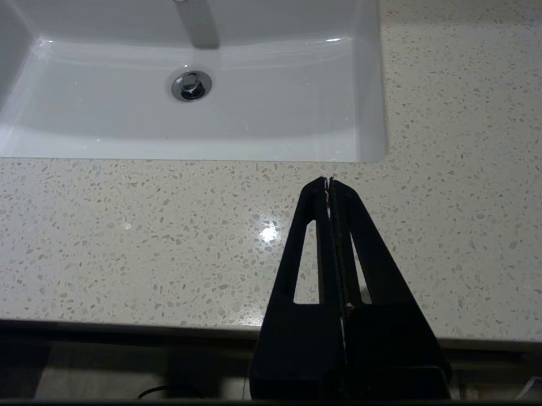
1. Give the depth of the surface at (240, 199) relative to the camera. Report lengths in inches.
Approx. 9.6 inches
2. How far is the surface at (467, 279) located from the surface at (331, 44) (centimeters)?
Approx. 39.1 centimeters
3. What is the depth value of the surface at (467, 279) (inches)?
Approx. 7.4 inches
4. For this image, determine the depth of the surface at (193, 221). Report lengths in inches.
Approx. 9.6 inches
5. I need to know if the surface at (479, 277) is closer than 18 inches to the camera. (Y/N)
Y
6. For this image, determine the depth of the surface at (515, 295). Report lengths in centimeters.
Approx. 18.0 centimeters
